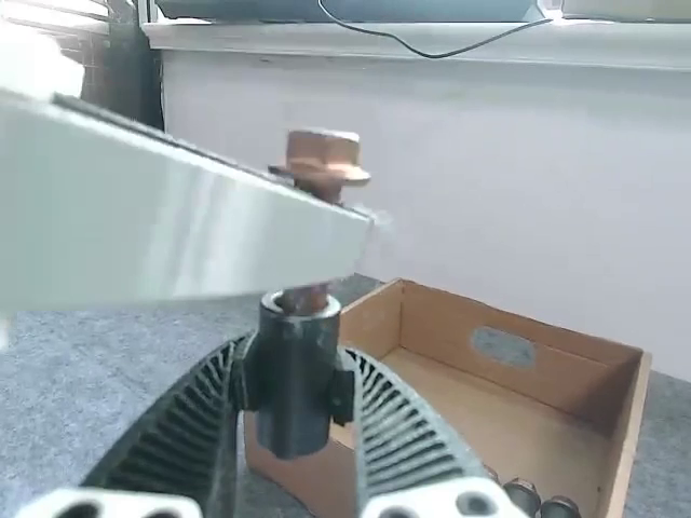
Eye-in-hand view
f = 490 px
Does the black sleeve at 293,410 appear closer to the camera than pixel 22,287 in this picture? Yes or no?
no
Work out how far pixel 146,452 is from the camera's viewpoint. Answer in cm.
8.3 centimeters
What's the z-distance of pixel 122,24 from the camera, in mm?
651 millimeters
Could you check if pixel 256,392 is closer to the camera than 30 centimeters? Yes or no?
yes
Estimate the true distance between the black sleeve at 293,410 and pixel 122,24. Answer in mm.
690 millimeters
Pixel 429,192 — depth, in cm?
49.8 centimeters
